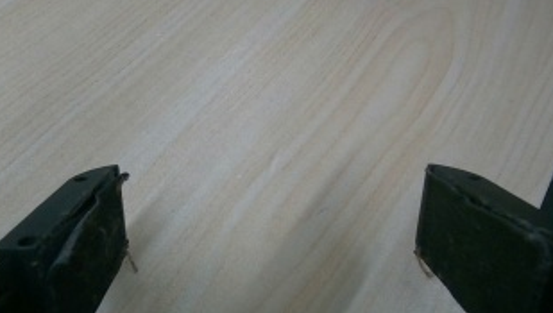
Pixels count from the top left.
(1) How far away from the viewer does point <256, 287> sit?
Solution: about 108 mm
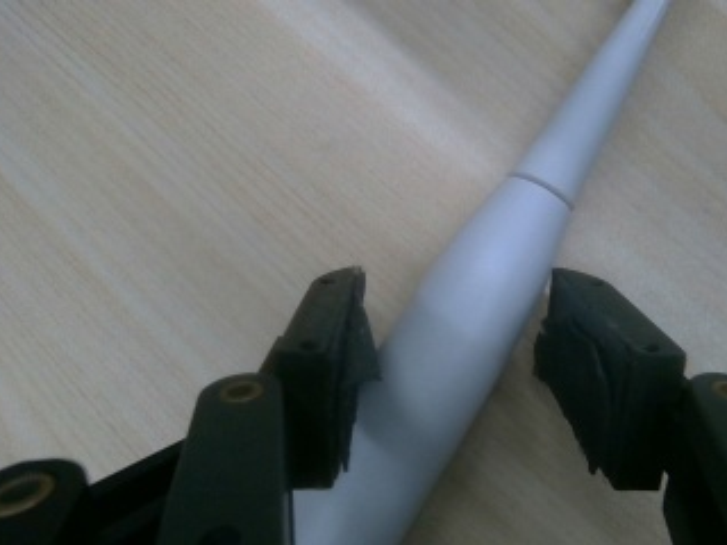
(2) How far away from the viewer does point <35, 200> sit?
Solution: about 141 mm
